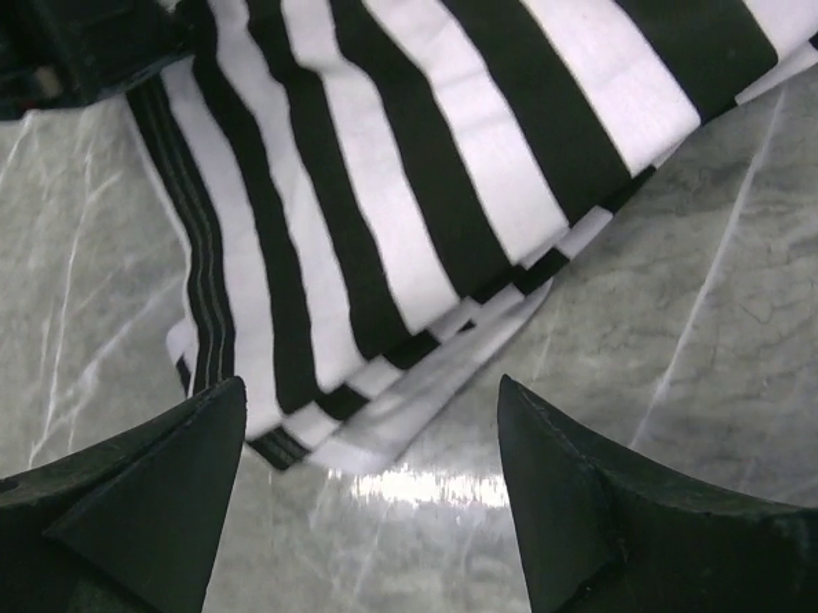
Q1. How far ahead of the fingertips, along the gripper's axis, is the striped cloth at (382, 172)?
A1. 8.3 cm.

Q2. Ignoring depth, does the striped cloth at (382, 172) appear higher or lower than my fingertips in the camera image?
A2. Higher.

